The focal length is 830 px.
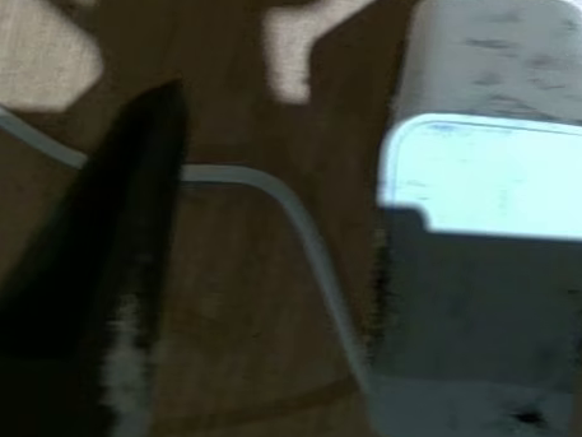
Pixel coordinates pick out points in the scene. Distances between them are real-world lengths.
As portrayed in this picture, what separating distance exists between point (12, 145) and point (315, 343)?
0.237 ft

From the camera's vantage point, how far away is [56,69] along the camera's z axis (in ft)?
0.530

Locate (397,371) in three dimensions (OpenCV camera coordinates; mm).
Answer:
(13, 19, 105)

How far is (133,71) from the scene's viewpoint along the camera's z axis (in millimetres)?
158

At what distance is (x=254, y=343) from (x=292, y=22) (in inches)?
2.51

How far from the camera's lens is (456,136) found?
9.0cm

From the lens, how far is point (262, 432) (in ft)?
0.567

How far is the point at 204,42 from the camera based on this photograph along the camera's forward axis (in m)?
0.154

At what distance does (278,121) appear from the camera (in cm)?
15.5

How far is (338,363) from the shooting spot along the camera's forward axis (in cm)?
16.5

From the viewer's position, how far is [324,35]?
0.149 metres

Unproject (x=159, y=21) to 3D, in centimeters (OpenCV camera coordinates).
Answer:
(-2.5, -3.7, 15.5)

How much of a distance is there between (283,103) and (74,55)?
4.2cm

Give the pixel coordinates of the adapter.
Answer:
(496, 227)
